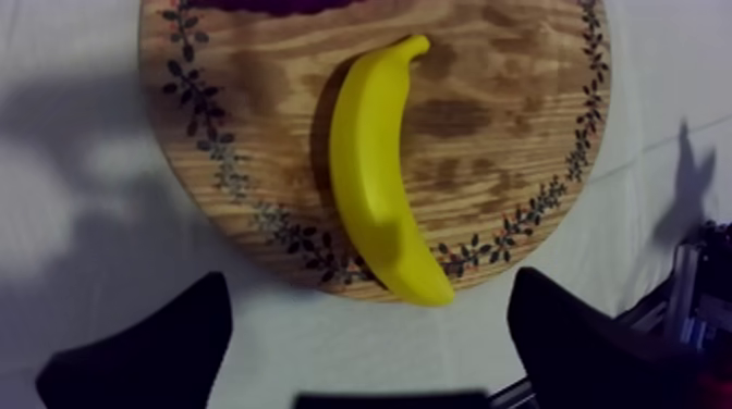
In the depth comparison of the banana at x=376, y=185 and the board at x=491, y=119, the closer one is the banana.
